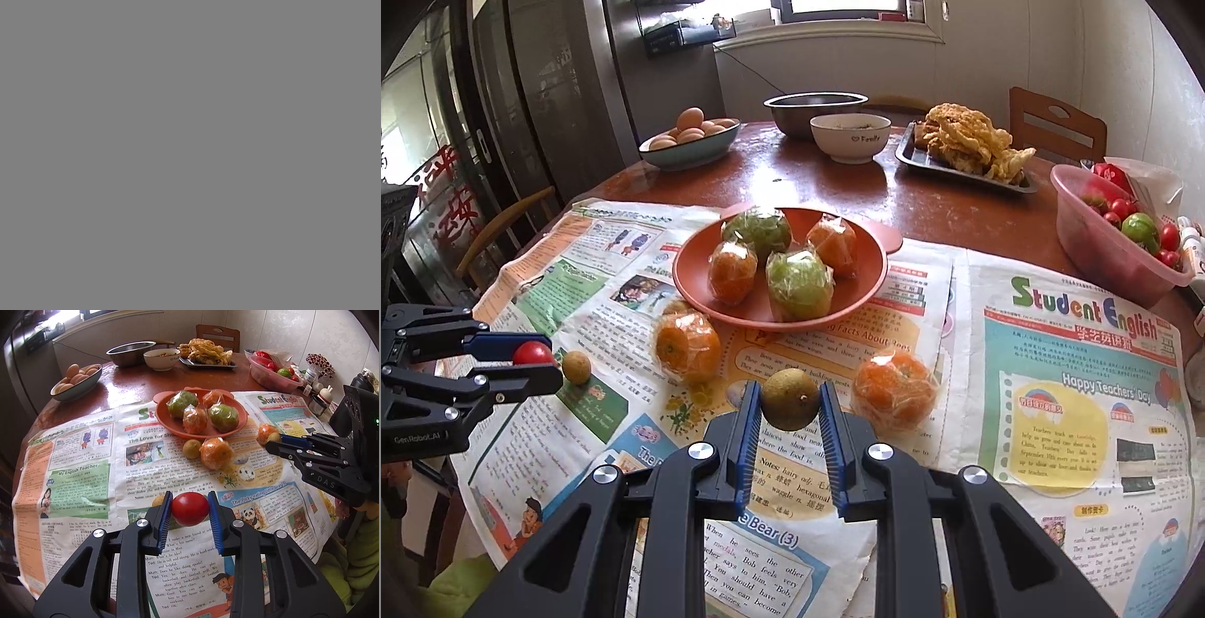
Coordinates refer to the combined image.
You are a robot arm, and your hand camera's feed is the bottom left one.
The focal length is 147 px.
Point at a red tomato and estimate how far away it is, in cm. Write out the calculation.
Pixel: (190, 510)
Edges: (172, 514), (208, 502)
Apparent span = sqrt((208 - 172)^2 + (514 - 502)^2) = 38 px
Physical span: about 2.9 cm
Distance = focal length * physical span / apparent span = 147 * 2.9 / 38 = 11.2 cm
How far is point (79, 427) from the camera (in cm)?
22.4
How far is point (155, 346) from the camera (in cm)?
90.8
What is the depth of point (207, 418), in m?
0.253
